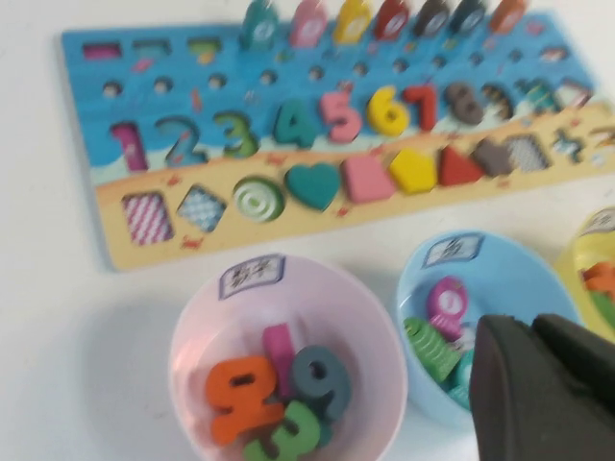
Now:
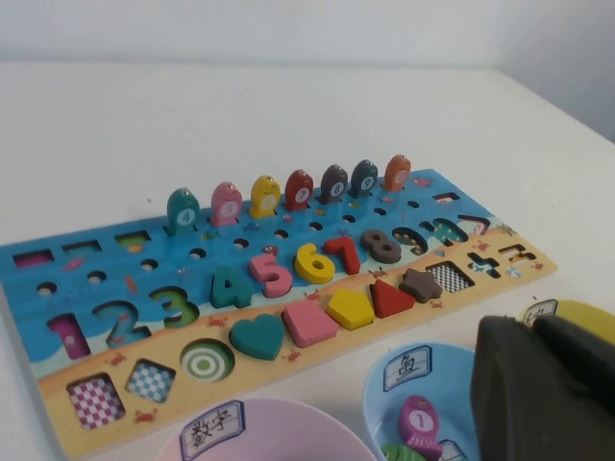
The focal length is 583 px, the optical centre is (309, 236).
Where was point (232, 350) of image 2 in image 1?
[284, 192]
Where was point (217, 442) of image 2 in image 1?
[254, 285]
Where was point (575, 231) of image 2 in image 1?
out of view
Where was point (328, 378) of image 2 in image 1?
[371, 240]
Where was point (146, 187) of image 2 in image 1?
out of view
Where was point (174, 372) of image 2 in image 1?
[225, 203]
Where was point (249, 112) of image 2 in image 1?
out of view
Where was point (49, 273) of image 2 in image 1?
[116, 71]
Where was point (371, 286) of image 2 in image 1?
[441, 150]
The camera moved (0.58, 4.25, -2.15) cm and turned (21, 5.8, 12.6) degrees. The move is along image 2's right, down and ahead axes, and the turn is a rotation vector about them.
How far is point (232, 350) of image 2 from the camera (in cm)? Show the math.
Match in image 1: (284, 192)
Lens distortion: small
With the camera's turn undone = (284, 192) rotated by (-21, -5.8, -12.6) degrees = (237, 424)
Disparity in y = 424 - 350 = 74 px
Pixels from centre = 424 - 236 = 188 px
Depth = (focal length · move down - pixels from centre · move ahead) / disparity = (583 · 4.25 - 188 · (-2.15)) / 74 = (2477.75 - (-404.2)) / 74 = 2881.95 / 74 = 38.9 cm
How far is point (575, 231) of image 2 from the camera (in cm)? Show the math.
Match in image 1: out of view, so can't triangulate
Estimated depth ≈ 62.6 cm
